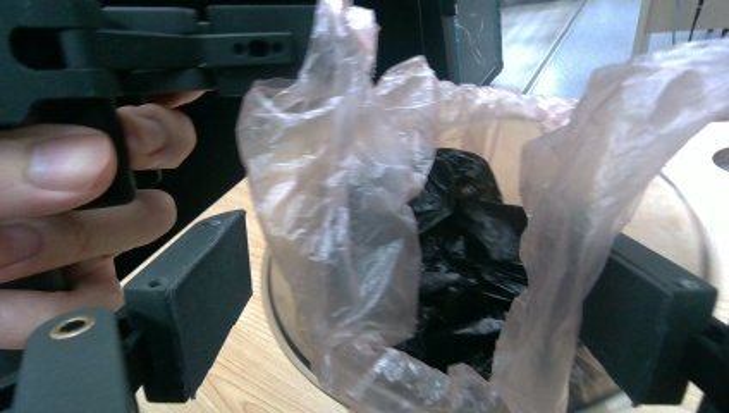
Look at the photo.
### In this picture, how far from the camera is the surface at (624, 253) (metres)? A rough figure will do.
around 0.08 metres

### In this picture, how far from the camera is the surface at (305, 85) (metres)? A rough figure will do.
around 0.09 metres

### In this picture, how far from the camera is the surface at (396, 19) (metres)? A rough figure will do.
around 1.31 metres

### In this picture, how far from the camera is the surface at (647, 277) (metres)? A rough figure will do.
around 0.07 metres

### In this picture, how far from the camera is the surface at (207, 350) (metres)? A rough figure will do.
around 0.08 metres

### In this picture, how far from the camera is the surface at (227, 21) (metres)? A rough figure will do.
around 0.10 metres

